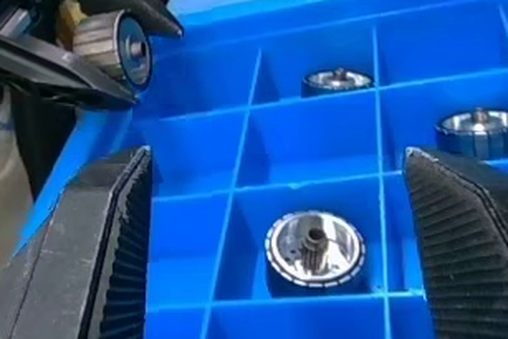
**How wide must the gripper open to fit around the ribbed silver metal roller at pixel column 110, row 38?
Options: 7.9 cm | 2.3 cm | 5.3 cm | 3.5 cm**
3.5 cm

